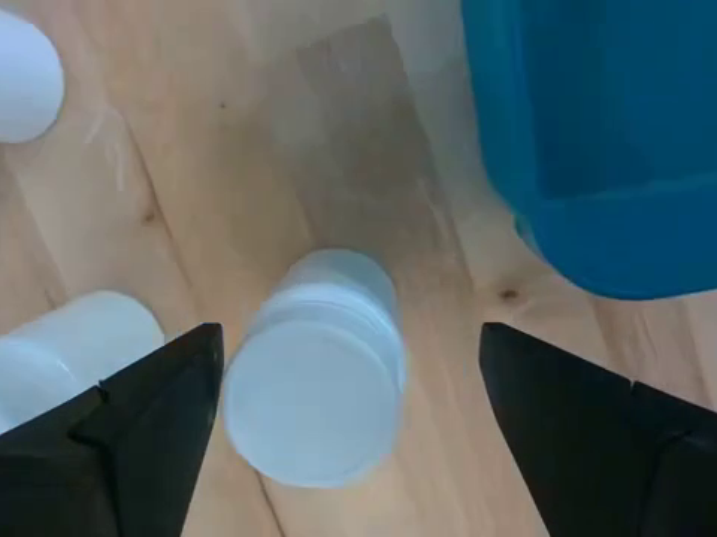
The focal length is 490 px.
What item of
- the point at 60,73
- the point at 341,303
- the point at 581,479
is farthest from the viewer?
the point at 60,73

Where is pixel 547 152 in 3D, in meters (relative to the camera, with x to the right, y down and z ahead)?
(0.056, -0.035, 0.150)

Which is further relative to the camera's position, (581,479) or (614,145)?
(614,145)

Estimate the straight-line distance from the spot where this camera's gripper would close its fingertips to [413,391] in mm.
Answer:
66

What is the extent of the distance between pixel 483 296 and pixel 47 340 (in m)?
0.128

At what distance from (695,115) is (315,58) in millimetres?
111

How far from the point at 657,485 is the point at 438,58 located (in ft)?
0.399

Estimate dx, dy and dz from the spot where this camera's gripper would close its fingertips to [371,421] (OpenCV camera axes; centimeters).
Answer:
(0.2, 1.1, -1.9)

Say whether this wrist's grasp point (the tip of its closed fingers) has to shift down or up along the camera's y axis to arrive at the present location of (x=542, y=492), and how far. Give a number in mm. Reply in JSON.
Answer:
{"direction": "down", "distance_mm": 21}

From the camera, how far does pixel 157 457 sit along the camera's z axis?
7.0 cm

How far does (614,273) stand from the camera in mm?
93

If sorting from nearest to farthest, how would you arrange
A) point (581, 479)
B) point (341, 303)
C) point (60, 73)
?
1. point (581, 479)
2. point (341, 303)
3. point (60, 73)

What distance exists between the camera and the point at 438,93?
148mm

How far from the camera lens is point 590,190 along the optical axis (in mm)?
152

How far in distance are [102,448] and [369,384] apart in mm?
48

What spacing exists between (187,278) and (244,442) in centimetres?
8.4

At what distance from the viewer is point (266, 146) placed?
15.2cm

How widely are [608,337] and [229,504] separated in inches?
5.79

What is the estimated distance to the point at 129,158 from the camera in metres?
0.154

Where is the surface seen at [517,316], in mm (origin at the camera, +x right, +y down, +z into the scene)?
(51, 16, 162)

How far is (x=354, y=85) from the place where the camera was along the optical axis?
0.148 m

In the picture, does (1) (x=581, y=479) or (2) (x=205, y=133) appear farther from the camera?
(2) (x=205, y=133)

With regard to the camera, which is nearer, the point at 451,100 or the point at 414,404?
the point at 451,100

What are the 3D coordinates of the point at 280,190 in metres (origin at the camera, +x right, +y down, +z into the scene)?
(-0.025, -0.025, 0.155)

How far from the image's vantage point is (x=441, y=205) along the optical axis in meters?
0.155

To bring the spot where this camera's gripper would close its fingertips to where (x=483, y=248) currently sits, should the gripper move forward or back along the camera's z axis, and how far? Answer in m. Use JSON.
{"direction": "forward", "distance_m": 0.048}

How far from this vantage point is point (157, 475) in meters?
0.070
